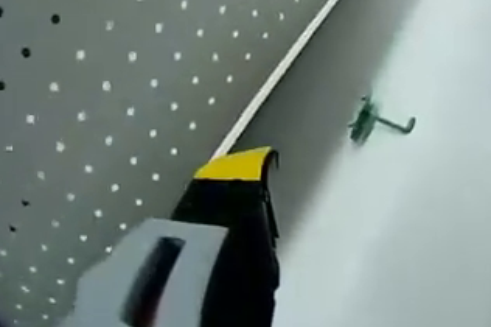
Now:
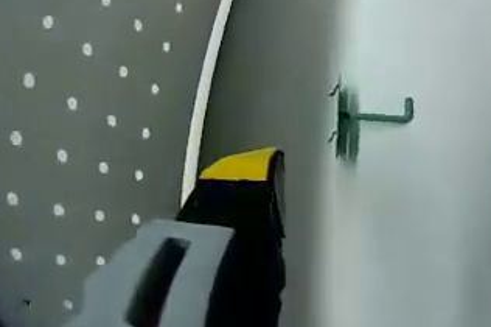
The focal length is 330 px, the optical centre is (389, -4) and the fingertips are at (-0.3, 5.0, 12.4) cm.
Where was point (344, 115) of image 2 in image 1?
[366, 113]
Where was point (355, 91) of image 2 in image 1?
[379, 99]
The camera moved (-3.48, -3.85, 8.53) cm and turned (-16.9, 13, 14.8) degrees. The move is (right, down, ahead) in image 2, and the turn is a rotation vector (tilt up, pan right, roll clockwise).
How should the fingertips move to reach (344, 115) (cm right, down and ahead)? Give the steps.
Match in image 1: (366, 113)
Lens distortion: small
Corrected for the turn = (366, 113) rotated by (16.9, -13, -14.8) degrees = (310, 25)
Disparity in y = 25 - 115 = -90 px
Pixels from centre = 25 - (-4) = 29 px
Depth = (focal length * move down - pixels from centre * move ahead) / disparity = (330 * (-3.85) - 29 * 8.53) / (-90) = (-1270.5 - 247.37) / (-90) = -1517.87 / (-90) = 16.9 cm
Right of the camera ~ -2.5 cm
Down from the camera ~ 6.4 cm
From the fingertips = (right, down, depth) - fingertips = (-2.5, 6.4, 16.9) - (-0.3, 5.0, 12.4) = (-2.2, 1.4, 4.5) cm
Is that point where the fingertips would close? no
